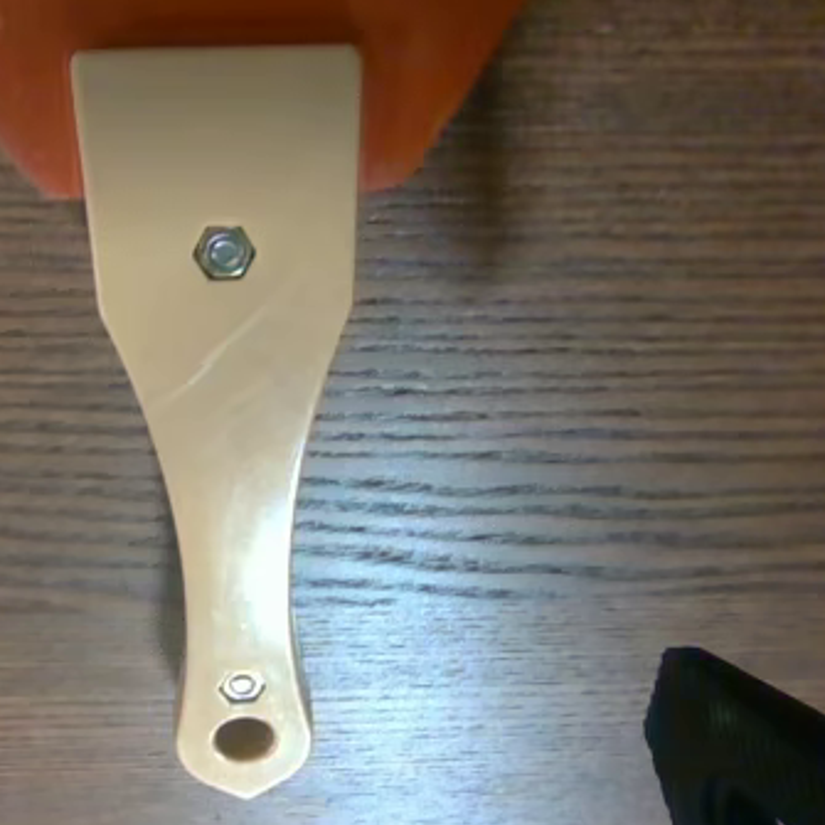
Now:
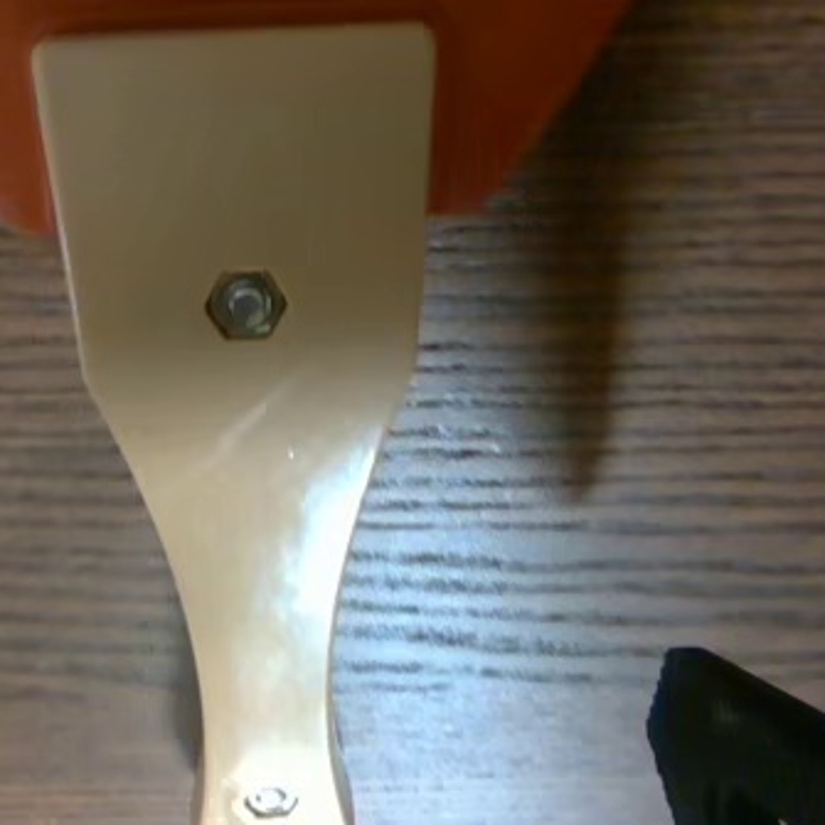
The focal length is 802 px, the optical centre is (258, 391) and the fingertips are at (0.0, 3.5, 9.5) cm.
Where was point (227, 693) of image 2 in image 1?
[206, 586]
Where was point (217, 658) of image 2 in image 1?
[199, 556]
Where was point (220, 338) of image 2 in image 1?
[204, 279]
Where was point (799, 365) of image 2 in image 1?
[659, 319]
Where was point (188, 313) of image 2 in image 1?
[179, 258]
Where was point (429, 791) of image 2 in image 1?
[378, 701]
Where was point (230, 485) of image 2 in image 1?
[210, 404]
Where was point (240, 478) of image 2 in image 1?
[217, 398]
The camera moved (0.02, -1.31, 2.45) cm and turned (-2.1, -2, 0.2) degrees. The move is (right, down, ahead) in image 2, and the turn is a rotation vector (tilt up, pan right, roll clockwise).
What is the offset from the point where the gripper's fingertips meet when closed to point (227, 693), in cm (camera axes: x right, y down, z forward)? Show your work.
Same point in image 1: (206, 586)
Lens distortion: small
Corrected for the turn = (206, 586) rotated by (2.1, 2, -0.2) degrees = (235, 555)
Parallax in y = 555 - 693 = -138 px
Pixels from centre = 555 - 391 = 164 px
Depth = (focal length * move down - pixels from centre * move ahead) / parallax = (802 * (-1.31) - 164 * 2.45) / (-138) = (-1050.62 - 401.8) / (-138) = -1452.42 / (-138) = 10.5 cm
Right of the camera = (x - centre x) * depth / focal length = (227 - 258) * 10.5 / 802 = -0.4 cm
Down from the camera = (y - centre y) * depth / focal length = (693 - 391) * 10.5 / 802 = 4.0 cm
From the fingertips = (right, down, depth) - fingertips = (-0.4, 4.0, 10.5) - (0.0, 3.5, 9.5) = (-0.4, 0.5, 1.0) cm
Would closing now pinch that exact spot? maybe
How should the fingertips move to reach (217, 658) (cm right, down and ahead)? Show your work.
Same point in image 1: (199, 556)
Lens distortion: small
Corrected for the turn = (199, 556) rotated by (2.1, 2, -0.2) degrees = (228, 525)
Parallax in y = 525 - 658 = -133 px
Pixels from centre = 525 - 391 = 134 px
Depth = (focal length * move down - pixels from centre * move ahead) / parallax = (802 * (-1.31) - 134 * 2.45) / (-133) = (-1050.62 - 328.3) / (-133) = -1378.92 / (-133) = 10.4 cm
Right of the camera = (x - centre x) * depth / focal length = (217 - 258) * 10.4 / 802 = -0.5 cm
Down from the camera = (y - centre y) * depth / focal length = (658 - 391) * 10.4 / 802 = 3.5 cm
From the fingertips = (right, down, depth) - fingertips = (-0.5, 3.5, 10.4) - (0.0, 3.5, 9.5) = (-0.5, 0.0, 0.9) cm
Would closing now pinch that exact spot? maybe
